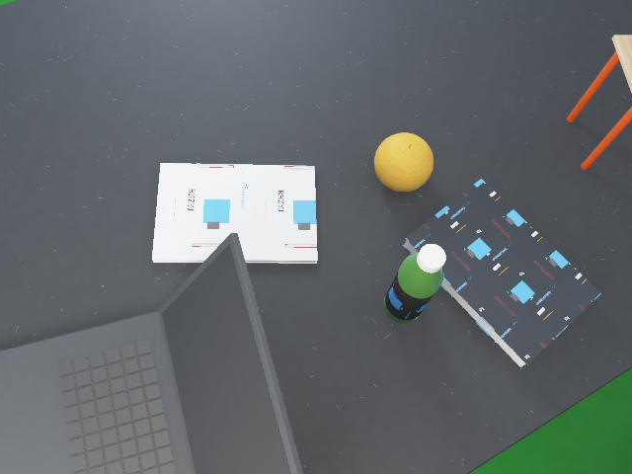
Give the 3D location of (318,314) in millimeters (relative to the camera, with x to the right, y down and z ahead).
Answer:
(3, 103, 835)

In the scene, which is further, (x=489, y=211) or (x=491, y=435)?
(x=489, y=211)

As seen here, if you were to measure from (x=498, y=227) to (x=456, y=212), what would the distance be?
6.1 cm

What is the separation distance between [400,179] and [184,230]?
30.5 centimetres

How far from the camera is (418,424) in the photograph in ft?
2.573

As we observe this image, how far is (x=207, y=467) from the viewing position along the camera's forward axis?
0.698m

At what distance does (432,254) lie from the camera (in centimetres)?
70.1

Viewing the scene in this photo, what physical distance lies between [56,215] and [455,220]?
552mm

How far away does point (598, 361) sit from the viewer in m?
0.837

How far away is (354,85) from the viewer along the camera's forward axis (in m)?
1.002

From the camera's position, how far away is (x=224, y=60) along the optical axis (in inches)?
39.48

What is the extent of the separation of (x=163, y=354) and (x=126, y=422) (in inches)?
3.52

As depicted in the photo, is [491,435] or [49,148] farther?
[49,148]

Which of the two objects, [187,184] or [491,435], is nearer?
[491,435]

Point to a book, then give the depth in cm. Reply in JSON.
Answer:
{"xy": [236, 205], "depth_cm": 88.3}

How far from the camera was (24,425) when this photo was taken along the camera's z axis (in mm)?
737

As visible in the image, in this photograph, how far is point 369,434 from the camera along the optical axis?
0.774 meters

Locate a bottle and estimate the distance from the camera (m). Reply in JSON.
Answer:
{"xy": [415, 284], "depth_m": 0.728}

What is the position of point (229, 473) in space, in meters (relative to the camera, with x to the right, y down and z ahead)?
(-0.091, 0.248, 0.662)
